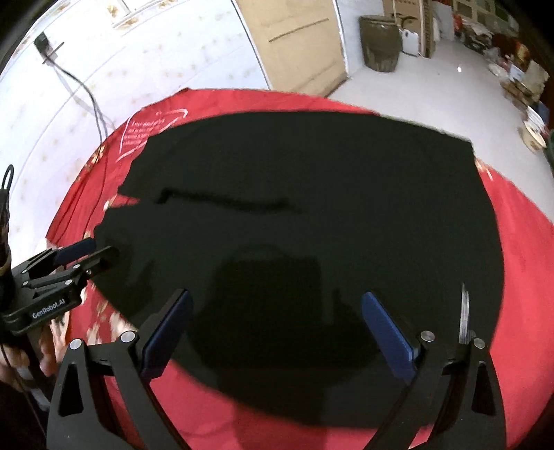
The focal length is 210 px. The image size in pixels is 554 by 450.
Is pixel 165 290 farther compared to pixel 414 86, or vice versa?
pixel 414 86

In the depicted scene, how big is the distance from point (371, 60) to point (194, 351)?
2.004 m

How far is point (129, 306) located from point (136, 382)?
0.249 meters

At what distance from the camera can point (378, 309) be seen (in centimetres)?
9.0

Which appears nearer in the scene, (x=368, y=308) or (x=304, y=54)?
(x=368, y=308)

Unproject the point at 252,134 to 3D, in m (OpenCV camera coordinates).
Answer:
(-0.032, -0.133, 0.267)

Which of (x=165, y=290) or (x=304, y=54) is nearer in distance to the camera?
(x=165, y=290)

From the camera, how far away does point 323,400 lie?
0.126m

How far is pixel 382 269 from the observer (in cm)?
15.5

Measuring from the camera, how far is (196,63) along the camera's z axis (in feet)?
1.717

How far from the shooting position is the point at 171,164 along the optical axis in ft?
0.949

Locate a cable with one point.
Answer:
[87, 89]

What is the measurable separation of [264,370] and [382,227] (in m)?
0.158

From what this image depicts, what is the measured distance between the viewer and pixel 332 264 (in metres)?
0.171

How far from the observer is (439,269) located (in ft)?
0.449

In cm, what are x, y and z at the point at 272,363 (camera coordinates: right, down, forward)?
(-0.2, 10.9, 15.3)

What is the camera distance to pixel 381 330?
8.6cm

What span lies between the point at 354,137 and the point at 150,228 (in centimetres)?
29.4
